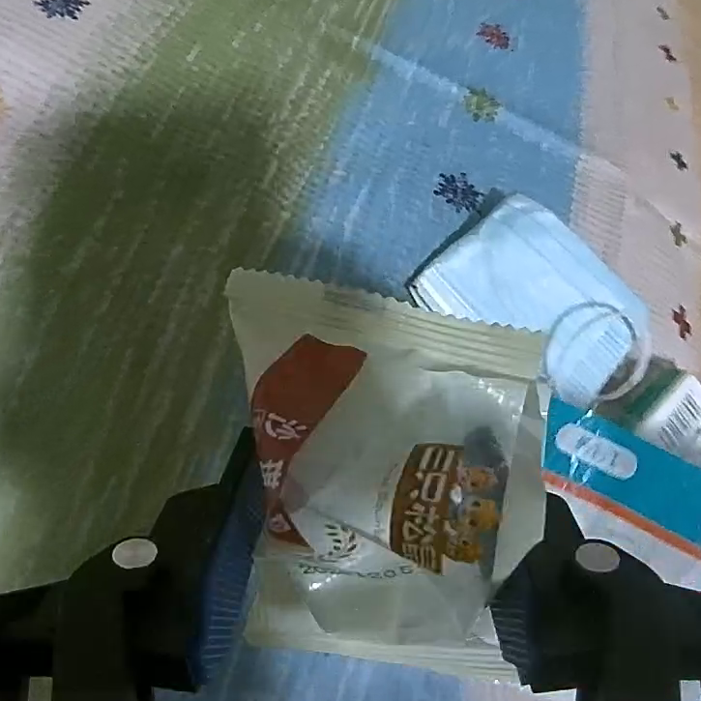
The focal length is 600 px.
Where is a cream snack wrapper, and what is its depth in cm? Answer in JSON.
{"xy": [385, 406], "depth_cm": 10.1}
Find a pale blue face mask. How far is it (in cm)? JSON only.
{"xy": [519, 267], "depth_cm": 22.5}
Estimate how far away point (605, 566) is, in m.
0.073
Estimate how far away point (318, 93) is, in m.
0.239
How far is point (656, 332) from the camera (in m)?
0.274
